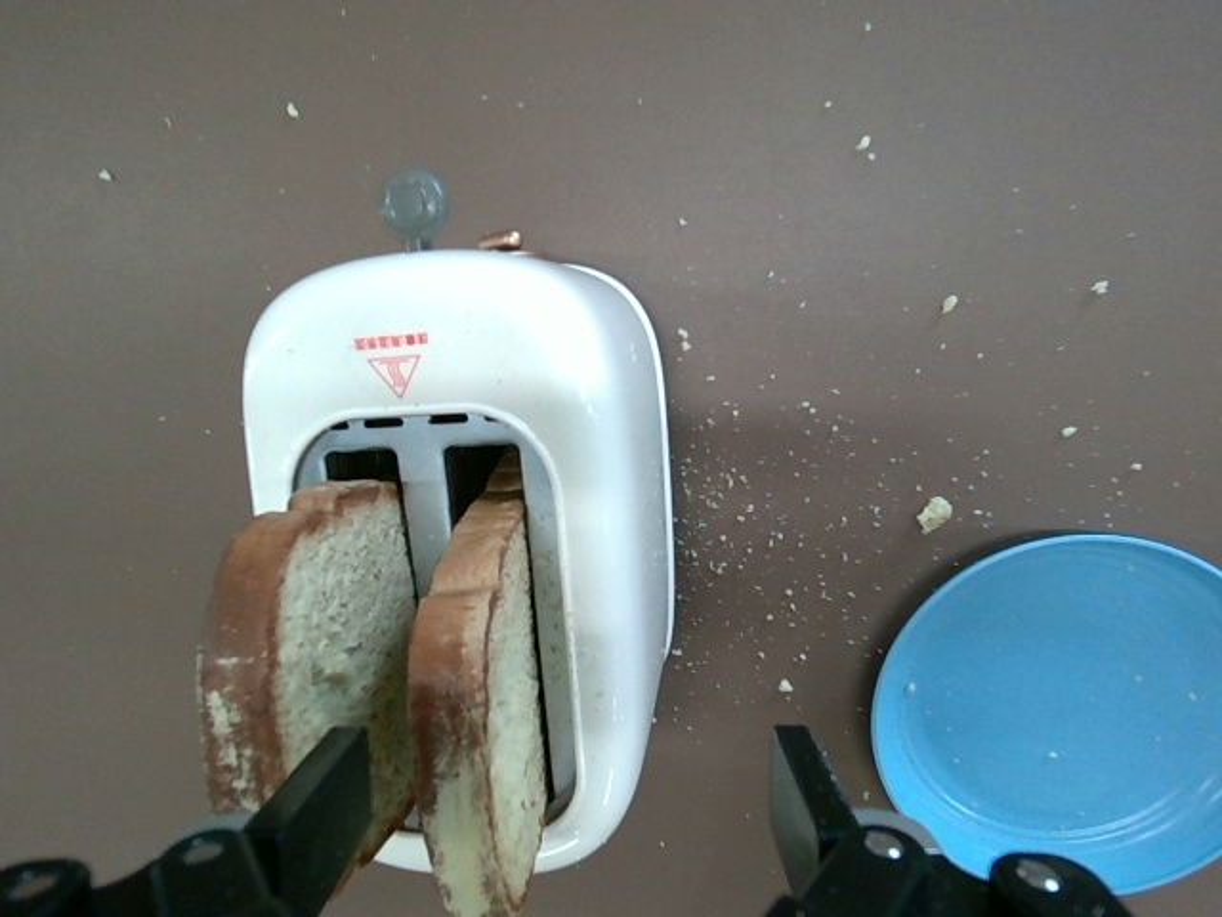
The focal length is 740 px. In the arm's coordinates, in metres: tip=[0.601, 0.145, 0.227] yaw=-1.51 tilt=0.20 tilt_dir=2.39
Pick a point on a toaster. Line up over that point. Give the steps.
Toaster: pixel (413, 363)
Going straight down, the gripper lands at: (620, 602)
Error right in the image ≈ -0.062 m
Error up in the image ≈ 0.079 m
Image right, in the arm's axes = (cos(yaw), sin(yaw)) = (cos(-1.51), sin(-1.51)) = (0.061, -0.998)
Image up, in the arm's axes = (-sin(yaw), cos(yaw)) = (0.998, 0.061)
Move = error right * image right + error up * image up = -0.062 * (0.061, -0.998) + 0.079 * (0.998, 0.061) = (0.075, 0.067) m
Goal = tip + move = (0.601, 0.145) + (0.075, 0.067) = (0.676, 0.212) m
Length of the move = sqrt(0.075^2 + 0.067^2) = 0.101 m
Lined up before moving (within 0.02 m)? 0.101 >= 0.02, so no
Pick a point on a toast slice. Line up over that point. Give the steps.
Toast slice: pixel (302, 654)
Going straight down, the gripper lands at: (620, 602)
Error right in the image ≈ -0.070 m
Error up in the image ≈ 0.011 m (as if seen from straight overhead; perspective puts the point's pixel below the landing spot)
Image right, in the arm's axes = (cos(yaw), sin(yaw)) = (cos(-1.51), sin(-1.51)) = (0.061, -0.998)
Image up, in the arm's axes = (-sin(yaw), cos(yaw)) = (0.998, 0.061)
Move = error right * image right + error up * image up = -0.070 * (0.061, -0.998) + 0.011 * (0.998, 0.061) = (0.007, 0.071) m
Goal = tip + move = (0.601, 0.145) + (0.007, 0.071) = (0.608, 0.216) m
Length of the move = sqrt(0.007^2 + 0.071^2) = 0.071 m
Lined up before moving (within 0.02 m)? 0.071 >= 0.02, so no
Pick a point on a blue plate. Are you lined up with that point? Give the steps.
Blue plate: pixel (1051, 688)
Going straight down, the gripper lands at: (620, 602)
Error right in the image ≈ 0.204 m
Error up in the image ≈ -0.106 m
Image right, in the arm's axes = (cos(yaw), sin(yaw)) = (cos(-1.51), sin(-1.51)) = (0.061, -0.998)
Image up, in the arm's axes = (-sin(yaw), cos(yaw)) = (0.998, 0.061)
Move = error right * image right + error up * image up = 0.204 * (0.061, -0.998) + (-0.106) * (0.998, 0.061) = (-0.093, -0.210) m
Goal = tip + move = (0.601, 0.145) + (-0.093, -0.210) = (0.508, -0.065) m
Length of the move = sqrt((-0.093)^2 + (-0.210)^2) = 0.230 m
Lined up (within 0.02 m)? 0.230 >= 0.02, so no
